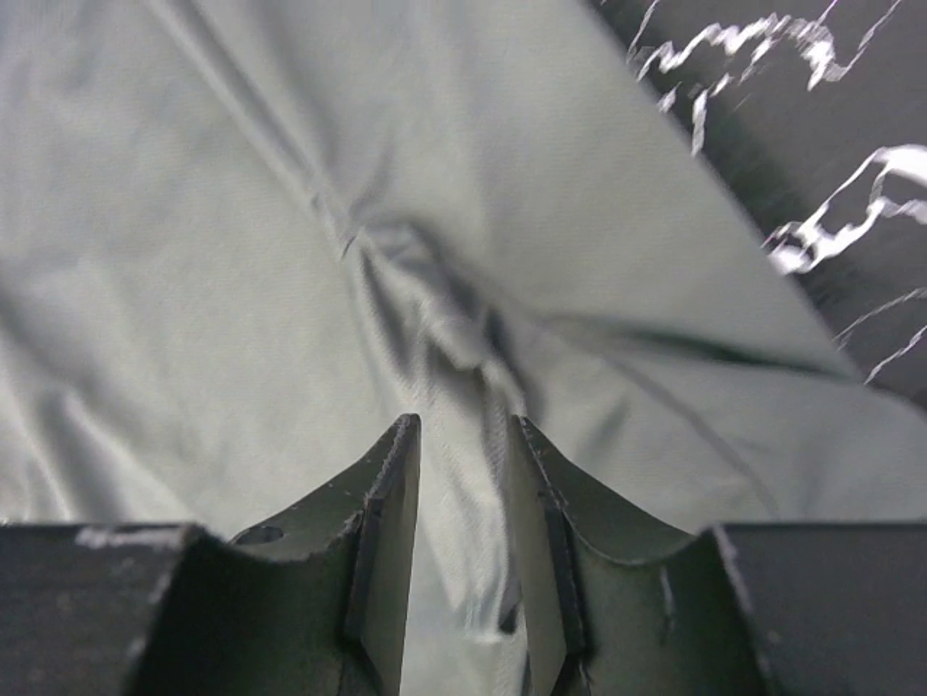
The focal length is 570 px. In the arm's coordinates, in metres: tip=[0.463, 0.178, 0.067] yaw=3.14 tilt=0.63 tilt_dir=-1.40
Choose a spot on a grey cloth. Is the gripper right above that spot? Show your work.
Grey cloth: pixel (297, 221)
Spot straight below the gripper: (483, 371)
Error right in the picture ≈ -0.064 m
Error up in the picture ≈ 0.053 m
Picture right, in the arm's axes = (cos(yaw), sin(yaw)) = (cos(3.14), sin(3.14)) = (-1.000, 0.002)
Picture up, in the arm's axes = (-sin(yaw), cos(yaw)) = (-0.002, -1.000)
Move = error right × picture right + error up × picture up = -0.064 × (-1.000, 0.002) + 0.053 × (-0.002, -1.000) = (0.064, -0.053) m
New position = tip + move = (0.463, 0.178) + (0.064, -0.053) = (0.527, 0.125) m
Length of the move = √(0.064² + (-0.053)²) = 0.083 m
Lined up (within 0.02 m)? 0.083 ≥ 0.02, so no
